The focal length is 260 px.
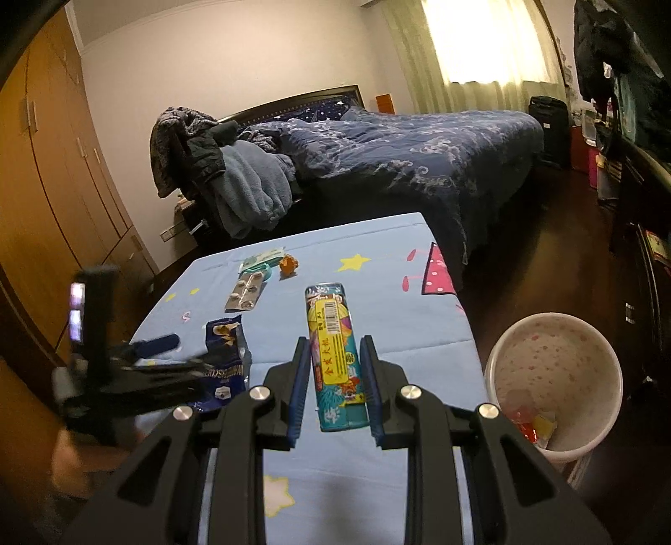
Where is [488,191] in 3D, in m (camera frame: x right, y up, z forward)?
(0.541, 0.312, 0.768)

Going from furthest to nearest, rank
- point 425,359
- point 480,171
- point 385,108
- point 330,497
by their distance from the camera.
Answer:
1. point 385,108
2. point 480,171
3. point 425,359
4. point 330,497

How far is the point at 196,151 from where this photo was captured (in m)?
0.733

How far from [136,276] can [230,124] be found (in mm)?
975

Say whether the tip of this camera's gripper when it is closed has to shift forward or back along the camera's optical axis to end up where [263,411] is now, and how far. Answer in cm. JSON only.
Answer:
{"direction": "back", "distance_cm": 5.9}

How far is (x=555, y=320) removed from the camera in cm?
27.6

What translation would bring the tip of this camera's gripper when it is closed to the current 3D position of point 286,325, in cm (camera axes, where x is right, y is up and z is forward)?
(-6.4, -2.1, 18.6)

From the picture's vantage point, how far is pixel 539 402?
0.341m

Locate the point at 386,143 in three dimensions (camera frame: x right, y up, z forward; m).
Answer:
(0.174, 0.478, 0.812)

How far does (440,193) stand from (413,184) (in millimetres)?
81

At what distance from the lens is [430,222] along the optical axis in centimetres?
64.2

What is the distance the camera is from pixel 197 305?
16.43 inches

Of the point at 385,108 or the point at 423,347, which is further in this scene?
the point at 385,108

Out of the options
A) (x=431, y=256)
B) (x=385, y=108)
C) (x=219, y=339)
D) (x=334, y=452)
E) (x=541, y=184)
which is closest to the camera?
(x=334, y=452)

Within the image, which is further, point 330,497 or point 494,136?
point 494,136

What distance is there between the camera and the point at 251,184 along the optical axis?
0.812m

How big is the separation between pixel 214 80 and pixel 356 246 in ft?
8.208

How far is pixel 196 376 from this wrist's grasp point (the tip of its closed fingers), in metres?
0.110

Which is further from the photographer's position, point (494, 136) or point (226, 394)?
point (494, 136)

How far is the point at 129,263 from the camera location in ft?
3.609

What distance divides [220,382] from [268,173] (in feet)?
2.683

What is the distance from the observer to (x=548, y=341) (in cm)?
30.0

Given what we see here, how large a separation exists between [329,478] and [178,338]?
226mm

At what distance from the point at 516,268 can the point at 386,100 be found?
2.819 meters

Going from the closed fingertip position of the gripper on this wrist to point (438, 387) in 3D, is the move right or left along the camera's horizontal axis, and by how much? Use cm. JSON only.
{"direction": "right", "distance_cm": 8.6}

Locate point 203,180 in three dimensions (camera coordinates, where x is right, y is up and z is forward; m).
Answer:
(-0.461, 0.340, 0.759)

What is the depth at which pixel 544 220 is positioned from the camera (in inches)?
44.95
